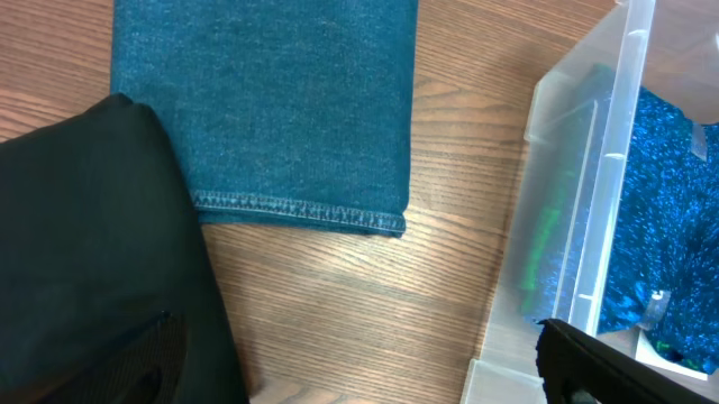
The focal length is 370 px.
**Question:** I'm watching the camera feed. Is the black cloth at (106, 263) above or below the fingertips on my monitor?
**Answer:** The black cloth at (106, 263) appears above the fingertips in the image.

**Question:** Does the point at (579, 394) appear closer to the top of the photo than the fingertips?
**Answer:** No.

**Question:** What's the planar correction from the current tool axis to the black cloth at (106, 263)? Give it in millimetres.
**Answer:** The sideways and vertical offset from the gripper's axis to the black cloth at (106, 263) is 155 mm to the left and 58 mm down.

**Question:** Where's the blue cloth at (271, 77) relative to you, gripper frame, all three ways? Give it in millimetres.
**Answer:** The blue cloth at (271, 77) is 64 mm to the left, 38 mm up and 202 mm forward.

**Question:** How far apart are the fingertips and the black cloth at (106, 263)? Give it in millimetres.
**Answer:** 199 mm in a straight line.

